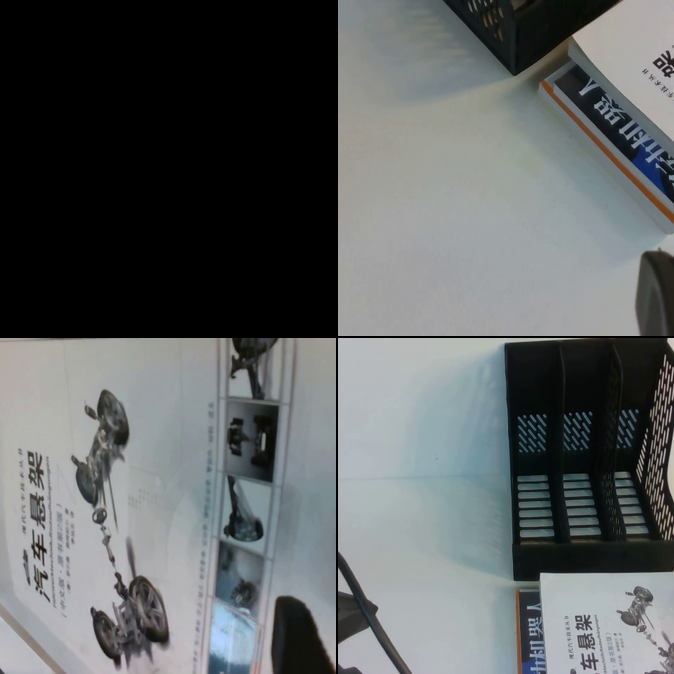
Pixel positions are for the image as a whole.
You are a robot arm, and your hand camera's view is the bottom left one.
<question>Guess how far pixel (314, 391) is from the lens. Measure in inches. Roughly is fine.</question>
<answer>5 in</answer>
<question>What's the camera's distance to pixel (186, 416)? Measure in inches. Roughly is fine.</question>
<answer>6 in</answer>
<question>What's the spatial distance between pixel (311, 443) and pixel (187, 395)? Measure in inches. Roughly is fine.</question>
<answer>2 in</answer>
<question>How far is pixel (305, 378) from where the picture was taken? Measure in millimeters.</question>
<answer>124 mm</answer>
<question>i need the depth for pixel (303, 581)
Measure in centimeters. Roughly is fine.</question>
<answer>14 cm</answer>
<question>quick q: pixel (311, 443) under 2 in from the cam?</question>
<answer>No</answer>
